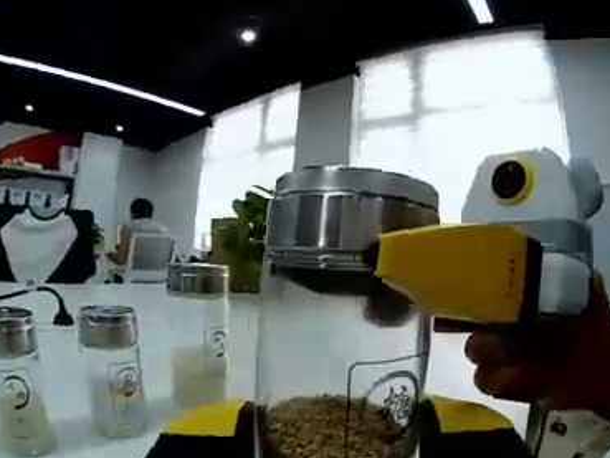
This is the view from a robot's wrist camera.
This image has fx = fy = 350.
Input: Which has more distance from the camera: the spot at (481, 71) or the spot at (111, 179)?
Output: The spot at (111, 179)
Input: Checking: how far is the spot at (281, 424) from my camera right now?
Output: Approximately 0.3 ft
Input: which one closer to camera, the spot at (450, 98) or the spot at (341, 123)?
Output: The spot at (450, 98)
